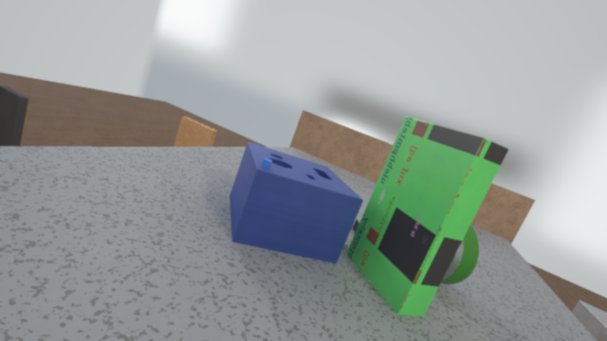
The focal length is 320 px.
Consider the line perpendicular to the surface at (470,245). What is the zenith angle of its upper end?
59°

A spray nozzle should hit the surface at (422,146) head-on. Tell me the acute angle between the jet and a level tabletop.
0°

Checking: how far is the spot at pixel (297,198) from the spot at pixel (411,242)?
11 centimetres

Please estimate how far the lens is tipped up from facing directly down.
79°

